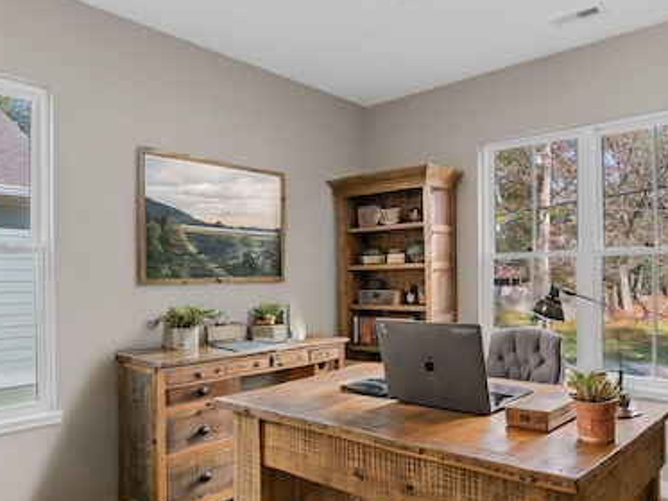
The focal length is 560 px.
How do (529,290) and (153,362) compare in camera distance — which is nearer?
(153,362)

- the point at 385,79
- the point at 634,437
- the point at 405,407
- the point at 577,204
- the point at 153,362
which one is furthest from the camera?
the point at 385,79

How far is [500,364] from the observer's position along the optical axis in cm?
271

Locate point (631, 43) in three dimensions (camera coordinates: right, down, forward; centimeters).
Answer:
(181, -125, 339)

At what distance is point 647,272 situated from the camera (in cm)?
333

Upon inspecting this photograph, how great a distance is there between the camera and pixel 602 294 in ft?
11.5

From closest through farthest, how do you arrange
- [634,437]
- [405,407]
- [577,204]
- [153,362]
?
[634,437] → [405,407] → [153,362] → [577,204]

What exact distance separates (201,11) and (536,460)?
9.67 feet

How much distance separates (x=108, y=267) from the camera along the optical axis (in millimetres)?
3257

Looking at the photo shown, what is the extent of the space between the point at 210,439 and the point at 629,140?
121 inches

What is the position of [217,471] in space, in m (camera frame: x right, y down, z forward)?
(-0.64, 1.22, 3.09)

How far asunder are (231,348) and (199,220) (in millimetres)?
864

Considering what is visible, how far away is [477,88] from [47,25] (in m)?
2.72

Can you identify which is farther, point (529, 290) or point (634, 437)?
point (529, 290)

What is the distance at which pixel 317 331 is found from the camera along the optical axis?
14.5 feet

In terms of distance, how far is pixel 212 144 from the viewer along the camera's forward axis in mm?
3809

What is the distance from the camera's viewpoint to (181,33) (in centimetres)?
359

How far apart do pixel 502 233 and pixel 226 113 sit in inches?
82.5

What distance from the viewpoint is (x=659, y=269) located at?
10.7ft

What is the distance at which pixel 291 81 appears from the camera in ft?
14.2

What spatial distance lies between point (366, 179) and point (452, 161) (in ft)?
2.18

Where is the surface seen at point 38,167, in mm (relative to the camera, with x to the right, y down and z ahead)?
(-1519, -421, 3086)

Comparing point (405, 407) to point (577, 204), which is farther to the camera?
point (577, 204)
